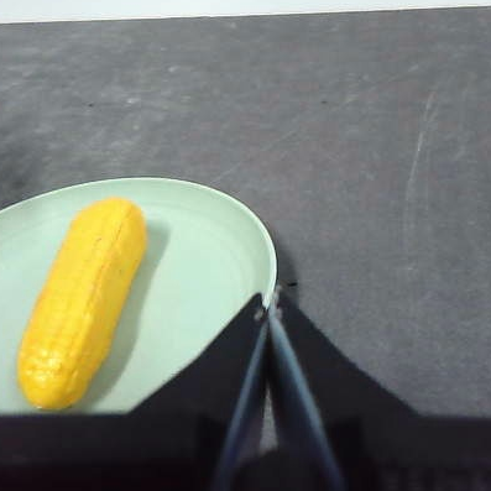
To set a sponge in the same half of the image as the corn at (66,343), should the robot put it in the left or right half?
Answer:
Left.
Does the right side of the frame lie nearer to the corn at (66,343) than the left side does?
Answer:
No.
